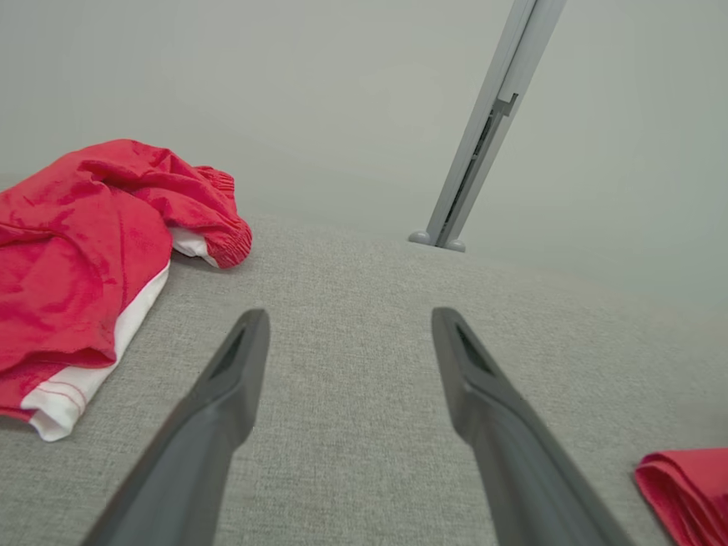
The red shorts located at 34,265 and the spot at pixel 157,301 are 6 centimetres apart.
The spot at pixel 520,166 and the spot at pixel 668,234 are 36 centimetres apart.
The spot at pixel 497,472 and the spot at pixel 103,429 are 17 centimetres apart.
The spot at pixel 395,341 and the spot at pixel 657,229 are 79 centimetres apart.
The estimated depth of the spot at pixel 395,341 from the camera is 26 centimetres.
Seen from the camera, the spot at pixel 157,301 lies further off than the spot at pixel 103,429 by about 7 centimetres.
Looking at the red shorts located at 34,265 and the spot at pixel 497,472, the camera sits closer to the spot at pixel 497,472.
